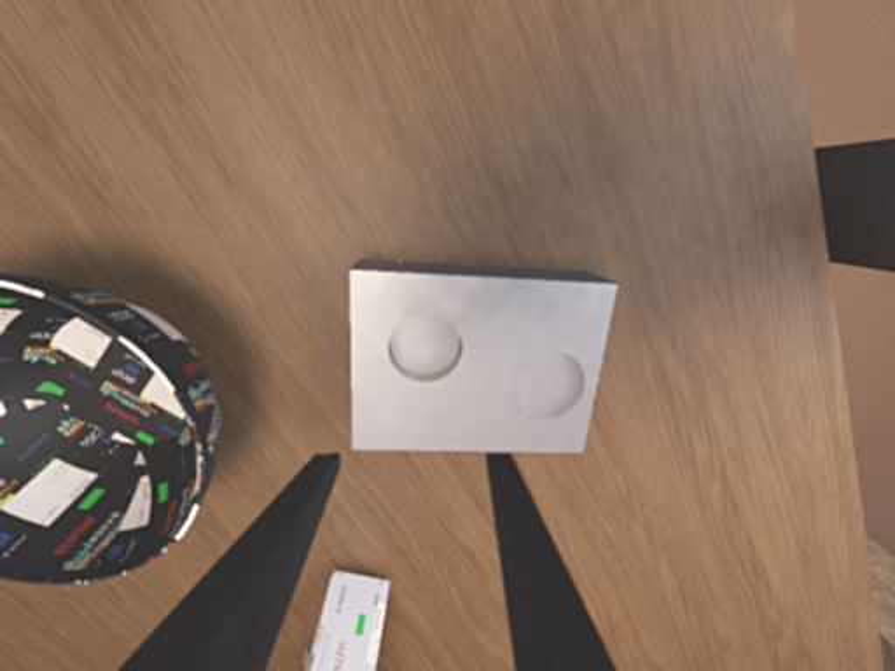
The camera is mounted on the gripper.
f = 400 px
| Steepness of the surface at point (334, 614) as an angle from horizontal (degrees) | 64 |
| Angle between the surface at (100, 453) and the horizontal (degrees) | 51 |
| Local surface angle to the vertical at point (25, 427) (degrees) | 35 |
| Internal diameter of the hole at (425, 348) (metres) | 0.040 |
